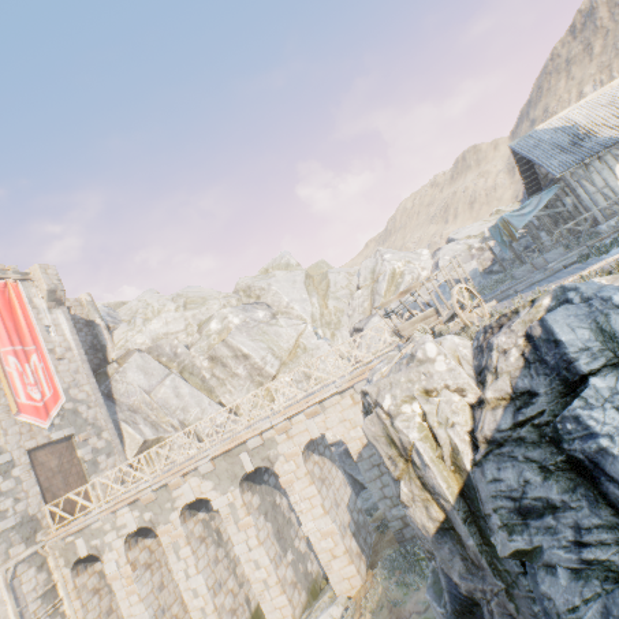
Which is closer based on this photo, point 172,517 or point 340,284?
point 172,517

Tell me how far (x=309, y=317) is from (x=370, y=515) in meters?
17.6

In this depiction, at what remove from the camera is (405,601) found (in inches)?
565

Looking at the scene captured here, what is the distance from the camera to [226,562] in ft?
67.5

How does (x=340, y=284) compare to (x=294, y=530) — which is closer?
(x=294, y=530)

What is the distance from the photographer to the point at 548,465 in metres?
5.90

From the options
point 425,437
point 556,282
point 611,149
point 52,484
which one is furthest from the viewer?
point 52,484

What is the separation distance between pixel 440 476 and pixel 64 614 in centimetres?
2052

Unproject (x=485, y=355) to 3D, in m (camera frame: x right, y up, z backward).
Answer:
(2.87, -0.71, -7.43)

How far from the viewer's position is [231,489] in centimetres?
1847

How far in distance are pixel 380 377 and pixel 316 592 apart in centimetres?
1508

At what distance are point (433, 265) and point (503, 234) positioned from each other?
16429 millimetres

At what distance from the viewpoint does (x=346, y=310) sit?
1560 inches

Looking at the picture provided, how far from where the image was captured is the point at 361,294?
3926 cm

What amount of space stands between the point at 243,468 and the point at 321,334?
1949cm

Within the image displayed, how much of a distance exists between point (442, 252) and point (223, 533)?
27825 millimetres

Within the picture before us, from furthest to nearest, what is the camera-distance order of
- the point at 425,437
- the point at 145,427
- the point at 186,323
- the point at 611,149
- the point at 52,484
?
the point at 186,323 → the point at 145,427 → the point at 52,484 → the point at 611,149 → the point at 425,437

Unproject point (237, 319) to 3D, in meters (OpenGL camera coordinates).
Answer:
(-6.36, -0.62, -38.17)

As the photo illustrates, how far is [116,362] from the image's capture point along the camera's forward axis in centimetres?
3303

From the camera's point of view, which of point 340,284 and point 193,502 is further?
point 340,284

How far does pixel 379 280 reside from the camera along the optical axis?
125 feet

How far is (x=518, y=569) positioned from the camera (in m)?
6.50

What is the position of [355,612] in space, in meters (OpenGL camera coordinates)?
(1.51, -10.03, -16.11)
